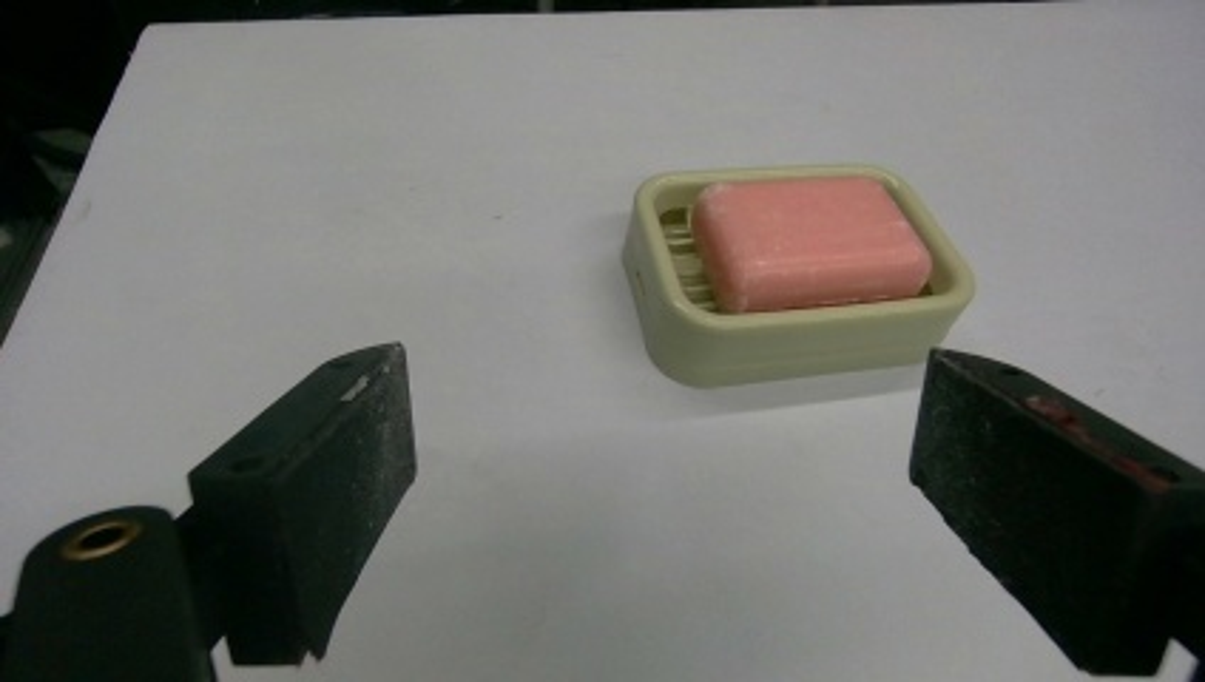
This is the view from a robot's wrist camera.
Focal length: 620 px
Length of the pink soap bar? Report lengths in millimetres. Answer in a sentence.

Physically, the pink soap bar is about 78 mm in length.

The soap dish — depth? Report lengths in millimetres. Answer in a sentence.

In camera coordinates, the soap dish has a depth of 213 mm.

